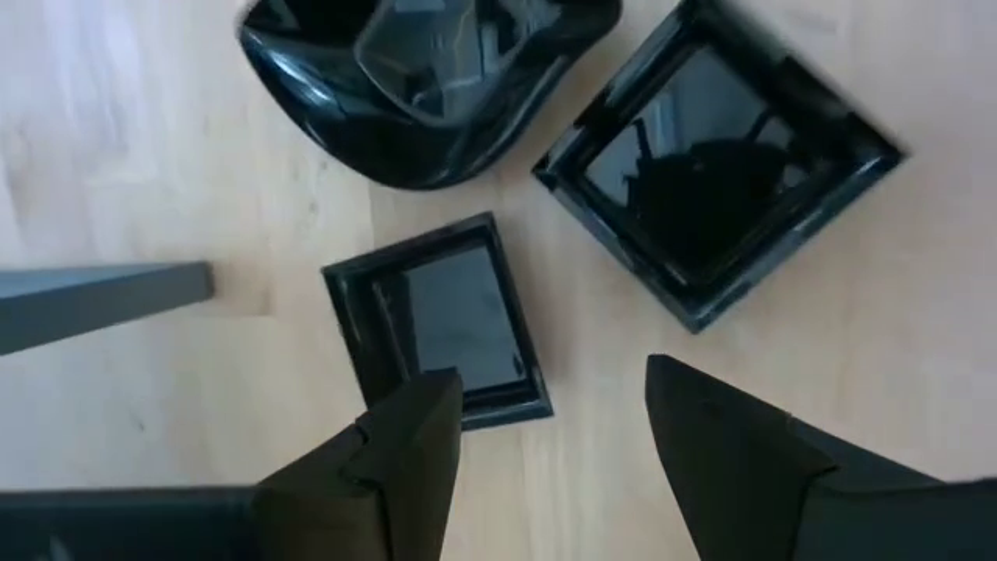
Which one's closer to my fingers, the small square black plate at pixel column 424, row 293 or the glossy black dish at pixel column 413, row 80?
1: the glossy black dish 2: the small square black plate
2: the small square black plate

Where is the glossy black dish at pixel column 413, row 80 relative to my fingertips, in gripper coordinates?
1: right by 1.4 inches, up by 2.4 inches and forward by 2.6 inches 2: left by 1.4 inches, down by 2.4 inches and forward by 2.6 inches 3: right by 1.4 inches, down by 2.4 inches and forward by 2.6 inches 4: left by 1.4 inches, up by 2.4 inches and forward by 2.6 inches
4: left by 1.4 inches, up by 2.4 inches and forward by 2.6 inches

